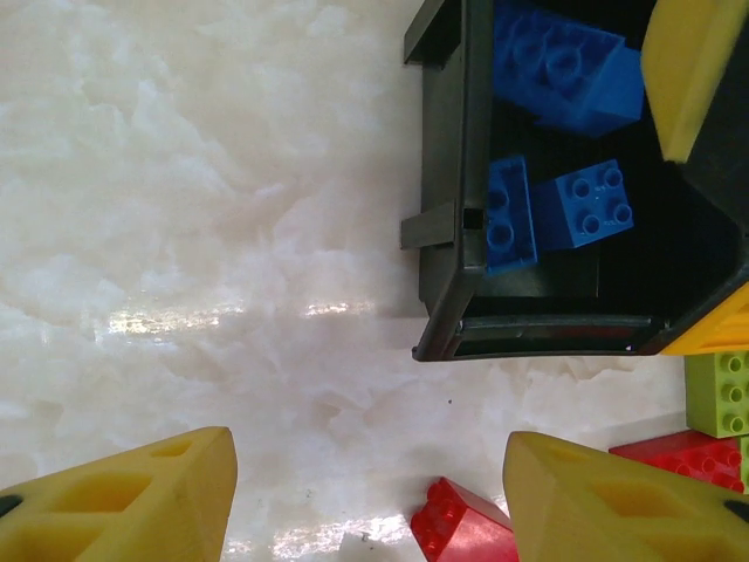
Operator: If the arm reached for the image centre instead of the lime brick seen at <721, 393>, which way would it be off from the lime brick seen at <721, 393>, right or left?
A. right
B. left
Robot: B
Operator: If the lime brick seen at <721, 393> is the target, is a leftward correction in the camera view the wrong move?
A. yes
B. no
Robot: A
